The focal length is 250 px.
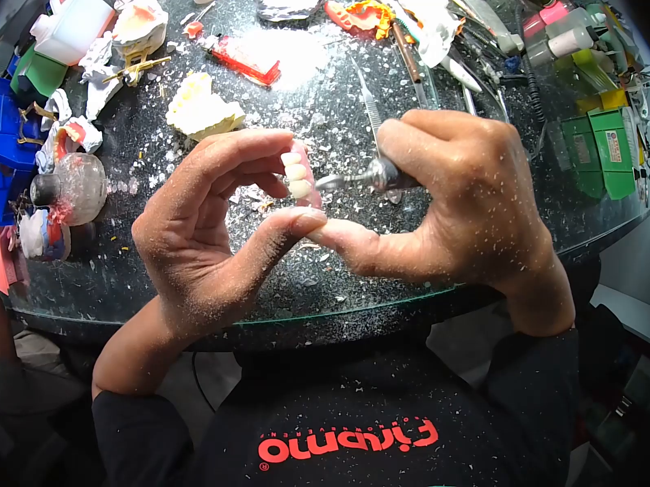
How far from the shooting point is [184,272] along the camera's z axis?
0.10 meters

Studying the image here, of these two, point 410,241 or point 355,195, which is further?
point 355,195

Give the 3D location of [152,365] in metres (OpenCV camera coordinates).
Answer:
(-0.145, 0.106, 0.157)

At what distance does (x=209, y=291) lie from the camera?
0.11 m

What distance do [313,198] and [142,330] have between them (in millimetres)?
160

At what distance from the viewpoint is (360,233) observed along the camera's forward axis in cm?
10.7

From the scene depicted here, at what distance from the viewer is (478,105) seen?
19.7 centimetres

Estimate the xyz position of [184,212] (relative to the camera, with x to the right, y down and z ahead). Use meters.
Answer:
(-0.060, -0.013, 0.095)

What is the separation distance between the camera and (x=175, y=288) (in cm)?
10.4

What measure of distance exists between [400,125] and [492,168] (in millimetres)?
48

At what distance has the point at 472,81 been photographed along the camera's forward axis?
171mm

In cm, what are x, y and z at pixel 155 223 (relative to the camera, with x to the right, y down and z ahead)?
(-7.2, -0.8, 8.9)

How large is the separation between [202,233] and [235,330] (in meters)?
0.12

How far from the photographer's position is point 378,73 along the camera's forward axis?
186 millimetres

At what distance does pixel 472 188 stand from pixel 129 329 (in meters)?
0.25

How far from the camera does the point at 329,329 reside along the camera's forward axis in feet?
0.74

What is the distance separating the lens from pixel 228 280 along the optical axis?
0.11m

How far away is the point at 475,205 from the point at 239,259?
10.8 centimetres

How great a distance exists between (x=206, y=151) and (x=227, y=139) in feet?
0.03
